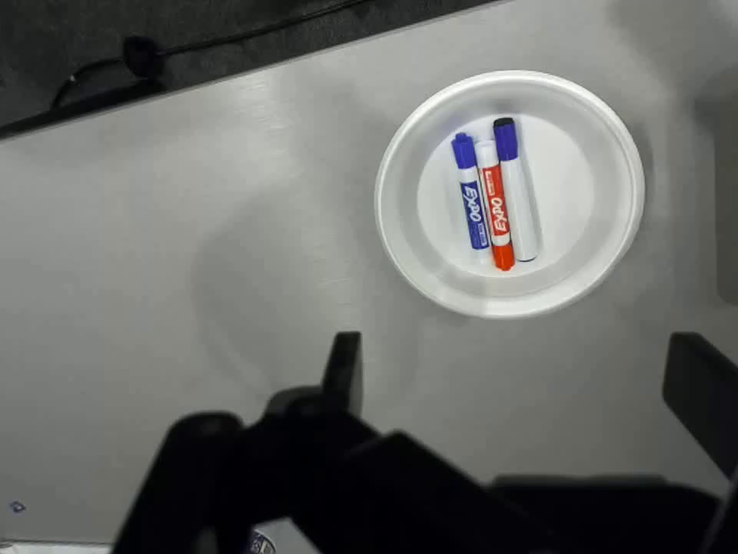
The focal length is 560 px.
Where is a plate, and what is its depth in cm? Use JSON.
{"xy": [579, 201], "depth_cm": 49.2}
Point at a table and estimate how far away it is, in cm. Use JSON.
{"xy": [100, 268], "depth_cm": 57.2}
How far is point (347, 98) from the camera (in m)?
0.469
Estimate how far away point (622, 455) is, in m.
0.647
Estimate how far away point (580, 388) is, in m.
0.604
